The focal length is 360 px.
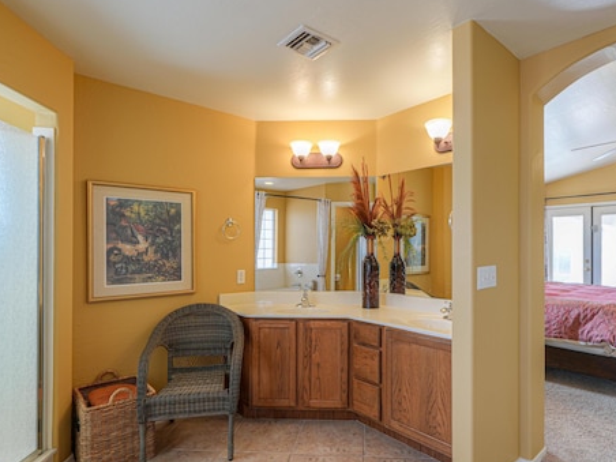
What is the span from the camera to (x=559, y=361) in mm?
3231

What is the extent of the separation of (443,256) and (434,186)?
0.55 meters

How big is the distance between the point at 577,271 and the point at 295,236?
591 cm

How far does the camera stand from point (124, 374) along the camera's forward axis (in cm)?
266

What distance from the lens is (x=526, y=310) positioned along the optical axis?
2014 mm

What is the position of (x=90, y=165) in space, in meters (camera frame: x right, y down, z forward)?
(-1.46, -0.44, 2.61)

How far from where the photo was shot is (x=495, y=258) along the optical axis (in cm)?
188

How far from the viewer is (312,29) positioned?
1944mm

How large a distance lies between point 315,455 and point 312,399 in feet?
1.46

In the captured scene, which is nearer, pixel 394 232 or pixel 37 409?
pixel 37 409

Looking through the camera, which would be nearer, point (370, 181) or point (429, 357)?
point (429, 357)

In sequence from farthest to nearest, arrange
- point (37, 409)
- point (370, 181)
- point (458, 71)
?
point (370, 181)
point (37, 409)
point (458, 71)

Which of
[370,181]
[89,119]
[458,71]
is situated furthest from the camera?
[370,181]

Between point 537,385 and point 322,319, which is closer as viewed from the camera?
point 537,385

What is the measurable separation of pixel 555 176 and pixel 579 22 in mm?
5357

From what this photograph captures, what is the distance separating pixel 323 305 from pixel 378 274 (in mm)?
573

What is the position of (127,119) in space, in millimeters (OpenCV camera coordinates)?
(-1287, -804, 2763)

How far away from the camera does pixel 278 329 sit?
8.98ft

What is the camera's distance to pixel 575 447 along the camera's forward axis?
7.16 ft

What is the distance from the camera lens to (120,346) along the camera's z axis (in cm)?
265

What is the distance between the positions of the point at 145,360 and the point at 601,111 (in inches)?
187

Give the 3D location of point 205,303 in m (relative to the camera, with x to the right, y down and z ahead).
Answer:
(-0.81, 0.59, 2.94)

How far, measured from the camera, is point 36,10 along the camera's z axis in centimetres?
192
